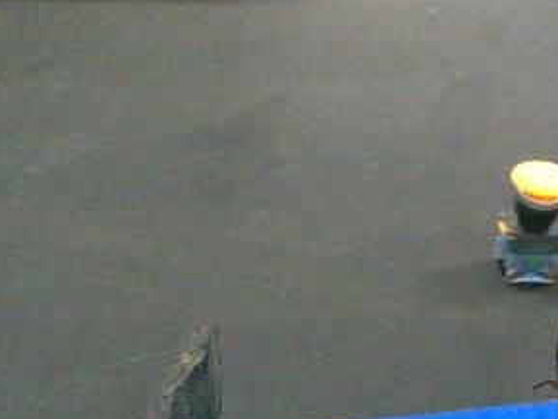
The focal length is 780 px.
the depth at the surface at (20, 16)? Roughly is fine.
=> Its depth is about 974 millimetres.
What is the distance between the camera and the surface at (255, 294)? Roughly is fine.
=> Somewhere near 514 millimetres.
How far does the surface at (255, 294) sit from the surface at (251, 304)? Roughly is fine.
=> Roughly 10 millimetres in a straight line.
Camera-to-surface at (14, 176) range? Roughly is fine.
=> Roughly 648 millimetres from the viewpoint.
Estimate the distance from the camera to the surface at (55, 195). Roughly is fine.
=> Its depth is about 620 millimetres.
How far off is the surface at (159, 306) from whoever took this picture? Roughly is fine.
=> Approximately 506 millimetres.
Which one's further back, the surface at (251, 304) or the surface at (66, 174)?
=> The surface at (66, 174) sits farther back.
